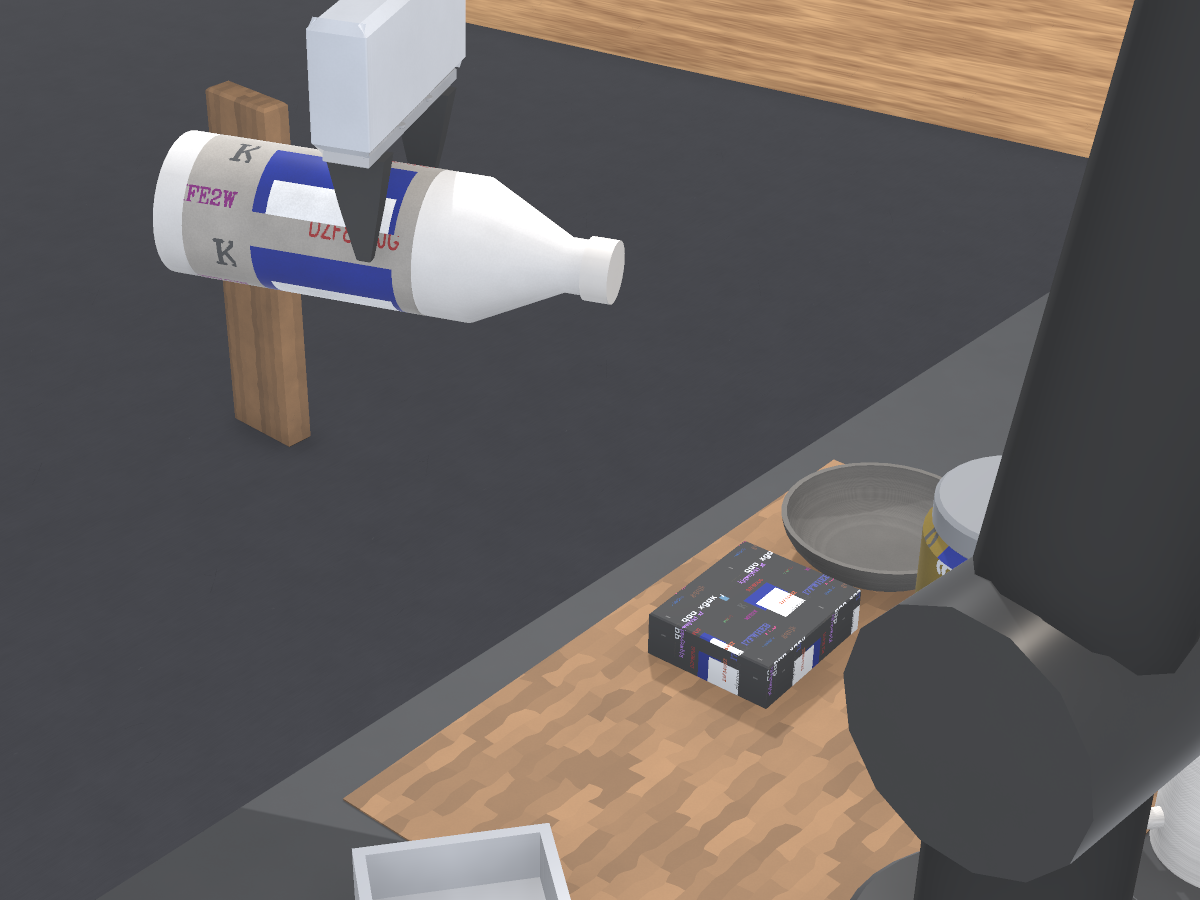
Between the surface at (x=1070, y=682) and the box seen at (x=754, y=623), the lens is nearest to the surface at (x=1070, y=682).
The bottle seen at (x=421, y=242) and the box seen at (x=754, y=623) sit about 0.27 m from each other.
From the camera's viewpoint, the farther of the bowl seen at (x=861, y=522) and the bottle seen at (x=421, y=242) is the bowl.
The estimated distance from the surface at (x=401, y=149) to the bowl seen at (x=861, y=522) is 2.55 m.
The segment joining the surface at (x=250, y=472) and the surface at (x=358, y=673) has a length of 0.47 m.
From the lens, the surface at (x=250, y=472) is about 2.66 m away.
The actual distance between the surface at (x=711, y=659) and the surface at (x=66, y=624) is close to 1.51 m.
